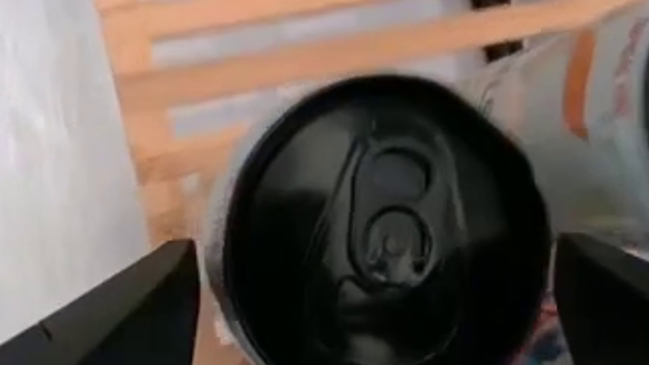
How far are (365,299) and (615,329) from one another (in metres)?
0.037

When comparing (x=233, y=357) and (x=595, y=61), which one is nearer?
(x=595, y=61)

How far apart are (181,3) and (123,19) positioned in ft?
0.076

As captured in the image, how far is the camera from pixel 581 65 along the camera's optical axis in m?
0.139

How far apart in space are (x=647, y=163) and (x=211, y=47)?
7.55 inches

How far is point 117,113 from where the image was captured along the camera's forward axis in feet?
1.333

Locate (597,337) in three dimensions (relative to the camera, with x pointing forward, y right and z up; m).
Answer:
(0.092, 0.038, -0.022)

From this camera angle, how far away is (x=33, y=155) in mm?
391

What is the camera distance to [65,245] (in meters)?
0.393

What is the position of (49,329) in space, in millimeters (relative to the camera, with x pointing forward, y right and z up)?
(72, -31, -16)

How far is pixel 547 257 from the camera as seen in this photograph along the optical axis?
10.9 centimetres

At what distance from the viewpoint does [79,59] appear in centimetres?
40.2

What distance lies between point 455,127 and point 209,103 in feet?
0.530

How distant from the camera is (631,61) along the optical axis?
0.401 ft

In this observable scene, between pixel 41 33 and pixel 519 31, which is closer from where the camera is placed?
pixel 519 31

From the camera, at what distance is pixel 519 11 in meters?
0.292

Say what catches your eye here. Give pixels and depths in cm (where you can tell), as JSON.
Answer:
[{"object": "orange band", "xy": [579, 83]}, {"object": "black-topped can", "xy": [373, 233], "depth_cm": 10.5}]

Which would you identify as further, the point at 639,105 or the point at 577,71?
the point at 577,71
